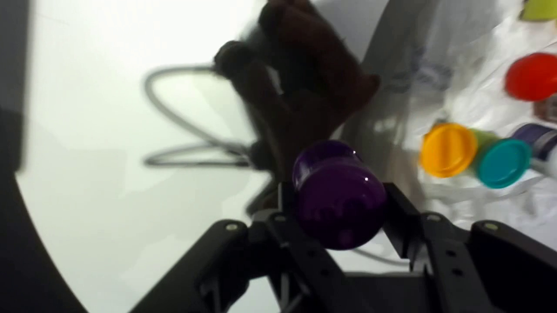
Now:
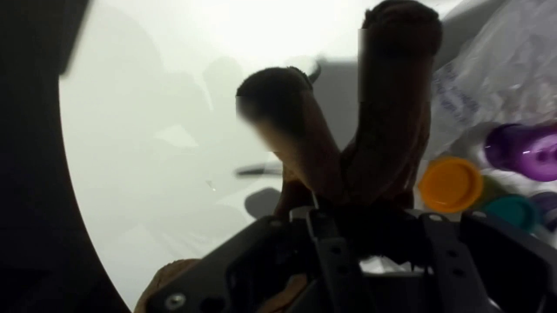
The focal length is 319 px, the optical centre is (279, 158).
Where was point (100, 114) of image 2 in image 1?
[74, 197]
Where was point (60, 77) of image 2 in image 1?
[16, 175]
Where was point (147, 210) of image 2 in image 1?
[157, 276]
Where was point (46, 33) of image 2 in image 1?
out of view
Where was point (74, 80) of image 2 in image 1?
[33, 172]
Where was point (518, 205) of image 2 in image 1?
[512, 147]
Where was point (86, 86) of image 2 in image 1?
[50, 174]
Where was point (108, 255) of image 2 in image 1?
out of view
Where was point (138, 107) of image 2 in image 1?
[114, 177]
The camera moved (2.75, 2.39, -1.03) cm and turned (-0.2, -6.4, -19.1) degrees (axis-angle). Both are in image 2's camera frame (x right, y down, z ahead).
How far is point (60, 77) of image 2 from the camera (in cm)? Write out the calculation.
Same point in image 1: (16, 175)
Lens distortion: small
Without the rotation = (16, 175) rotated by (0.2, 6.4, 19.1) degrees = (79, 98)
Parallax in y = 98 - 77 = 21 px
Pixels from centre = 98 - 158 = -60 px
Depth = (focal length * move down - pixels from centre * move ahead) / parallax = (319 * 2.39 - (-60) * (-1.03)) / 21 = (762.41 - 61.8) / 21 = 700.61 / 21 = 33.4 cm
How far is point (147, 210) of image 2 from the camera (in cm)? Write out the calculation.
Same point in image 1: (157, 276)
Lens distortion: small
Without the rotation = (157, 276) rotated by (0.2, 6.4, 19.1) degrees = (166, 231)
Parallax in y = 231 - 210 = 21 px
Pixels from centre = 231 - 158 = 73 px
Depth = (focal length * move down - pixels from centre * move ahead) / parallax = (319 * 2.39 - 73 * (-1.03)) / 21 = (762.41 - (-75.19)) / 21 = 837.6 / 21 = 39.9 cm
